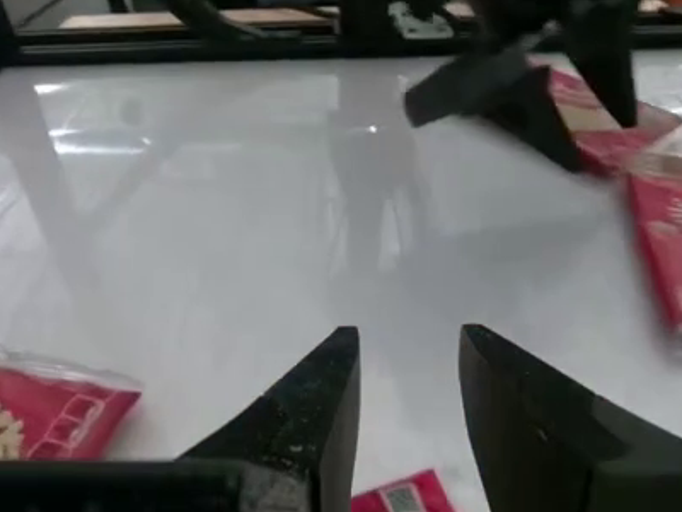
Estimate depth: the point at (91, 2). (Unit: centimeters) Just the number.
319.4
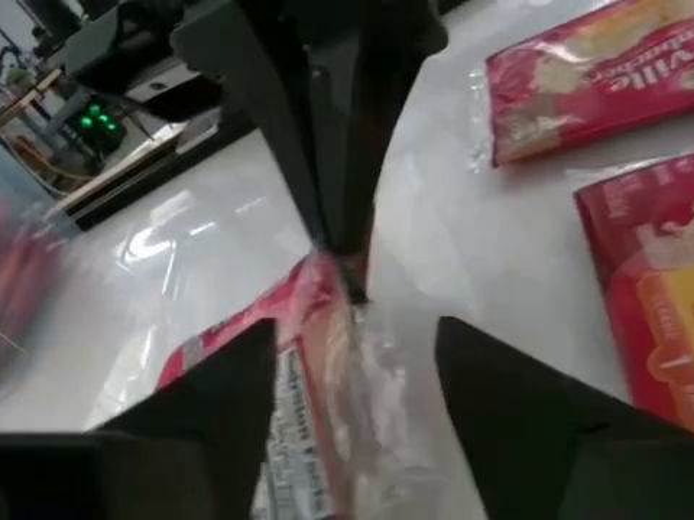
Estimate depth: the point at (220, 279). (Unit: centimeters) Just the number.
29.0
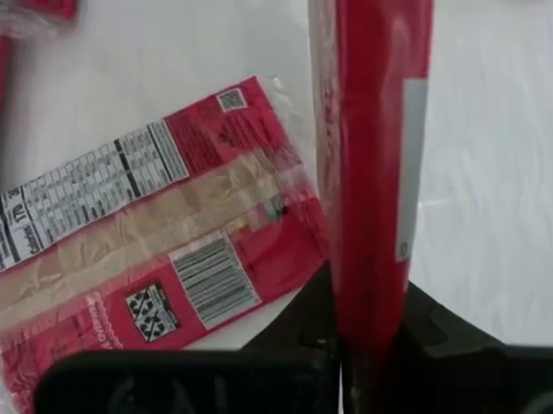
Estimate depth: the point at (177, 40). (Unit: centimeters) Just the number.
20.5
